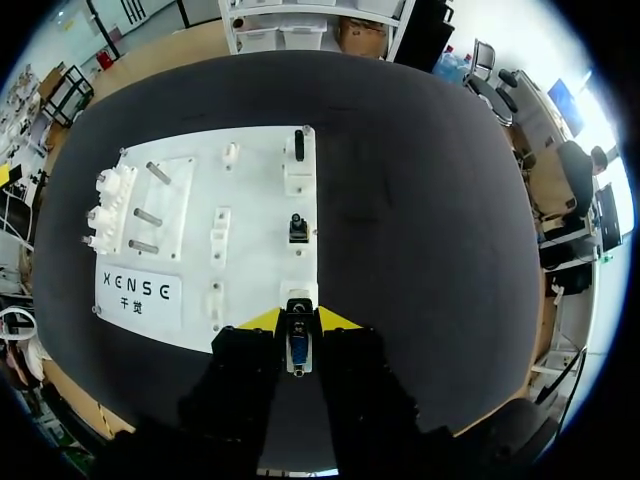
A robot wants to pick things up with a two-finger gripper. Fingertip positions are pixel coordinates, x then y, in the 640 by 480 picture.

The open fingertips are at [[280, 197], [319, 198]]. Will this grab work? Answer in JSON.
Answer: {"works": false, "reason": "misses"}

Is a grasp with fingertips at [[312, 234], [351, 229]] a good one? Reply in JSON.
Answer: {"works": false, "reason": "misses"}

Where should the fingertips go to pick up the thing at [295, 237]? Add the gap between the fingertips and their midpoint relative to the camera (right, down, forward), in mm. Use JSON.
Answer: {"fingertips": [[278, 234], [319, 234]], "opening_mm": 38, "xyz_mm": [-8, 1, 194]}

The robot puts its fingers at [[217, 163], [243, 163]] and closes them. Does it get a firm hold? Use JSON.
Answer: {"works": true}

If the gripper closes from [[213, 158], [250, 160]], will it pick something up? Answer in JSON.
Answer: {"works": true}

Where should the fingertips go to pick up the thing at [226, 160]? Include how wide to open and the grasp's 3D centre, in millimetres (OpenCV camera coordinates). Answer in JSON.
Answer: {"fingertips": [[217, 155], [246, 158]], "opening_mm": 36, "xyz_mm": [-85, -86, 213]}

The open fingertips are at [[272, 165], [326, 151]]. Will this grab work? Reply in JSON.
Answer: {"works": true}

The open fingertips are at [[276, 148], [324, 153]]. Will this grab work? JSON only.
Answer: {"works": true}

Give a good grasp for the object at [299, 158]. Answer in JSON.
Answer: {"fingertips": [[280, 137], [319, 176]]}

